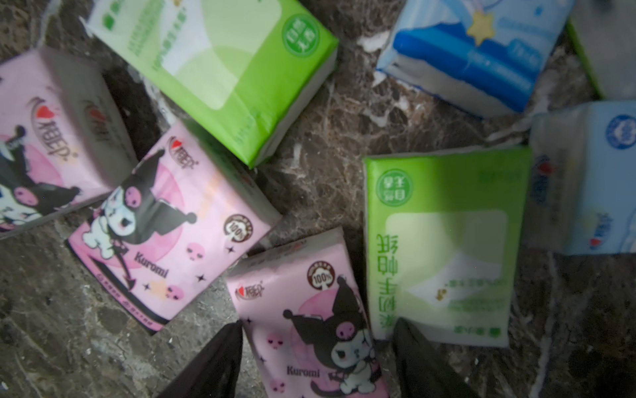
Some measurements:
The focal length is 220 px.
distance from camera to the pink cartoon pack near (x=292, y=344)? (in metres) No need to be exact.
~0.09 metres
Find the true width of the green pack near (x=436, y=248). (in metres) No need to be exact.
~0.05 metres
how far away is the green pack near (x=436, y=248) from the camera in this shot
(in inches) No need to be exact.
~3 inches
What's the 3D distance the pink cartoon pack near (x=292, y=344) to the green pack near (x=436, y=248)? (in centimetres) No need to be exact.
~7 centimetres
